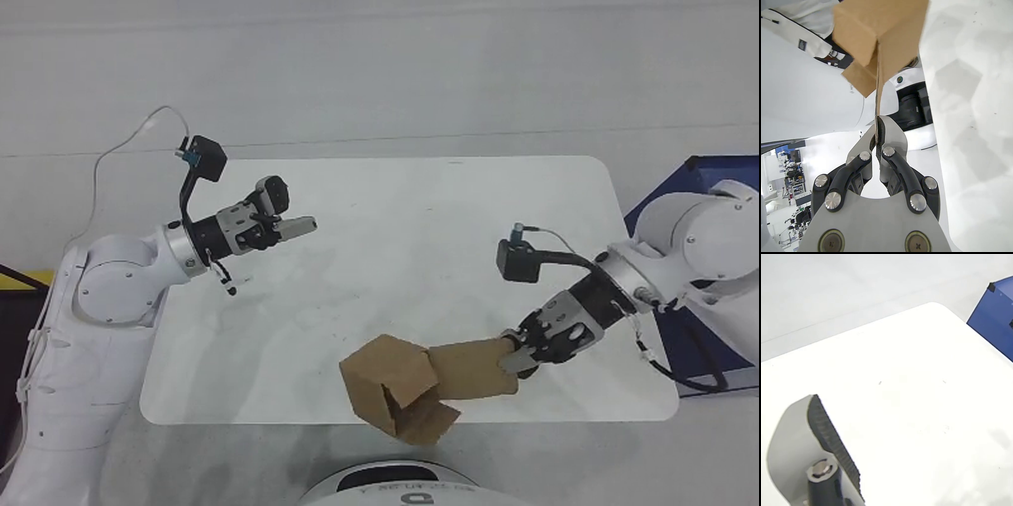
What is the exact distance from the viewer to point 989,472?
0.435 m

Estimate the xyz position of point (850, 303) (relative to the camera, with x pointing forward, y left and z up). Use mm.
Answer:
(1904, 252, 552)

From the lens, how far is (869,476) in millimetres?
385

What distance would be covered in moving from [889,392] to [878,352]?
0.115 meters

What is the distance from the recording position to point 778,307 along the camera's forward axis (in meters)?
1.658

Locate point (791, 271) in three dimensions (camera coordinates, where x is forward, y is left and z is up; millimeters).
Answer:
(1950, 653, 760)

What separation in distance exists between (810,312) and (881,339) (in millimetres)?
1229

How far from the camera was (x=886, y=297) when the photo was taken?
82.72 inches

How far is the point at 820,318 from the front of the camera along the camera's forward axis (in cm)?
169.3

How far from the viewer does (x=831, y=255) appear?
7.420 feet

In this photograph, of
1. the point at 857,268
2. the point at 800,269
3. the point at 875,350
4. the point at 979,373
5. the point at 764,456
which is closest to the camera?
the point at 764,456

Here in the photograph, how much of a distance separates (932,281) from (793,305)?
58.89 inches

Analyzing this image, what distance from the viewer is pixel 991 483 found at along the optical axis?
16.47 inches

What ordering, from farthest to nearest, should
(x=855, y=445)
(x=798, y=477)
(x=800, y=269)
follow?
(x=800, y=269), (x=855, y=445), (x=798, y=477)

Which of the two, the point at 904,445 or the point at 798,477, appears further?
the point at 904,445

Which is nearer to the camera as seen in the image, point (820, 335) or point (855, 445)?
point (855, 445)

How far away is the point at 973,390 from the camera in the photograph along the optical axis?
1.920ft

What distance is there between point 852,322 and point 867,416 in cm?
139.1

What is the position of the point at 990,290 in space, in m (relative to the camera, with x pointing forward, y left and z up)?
(0.771, -0.341, 0.307)

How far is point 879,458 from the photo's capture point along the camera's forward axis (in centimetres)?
40.8

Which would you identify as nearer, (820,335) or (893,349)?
(893,349)

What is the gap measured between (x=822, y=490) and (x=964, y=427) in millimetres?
463

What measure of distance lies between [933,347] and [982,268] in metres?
3.496
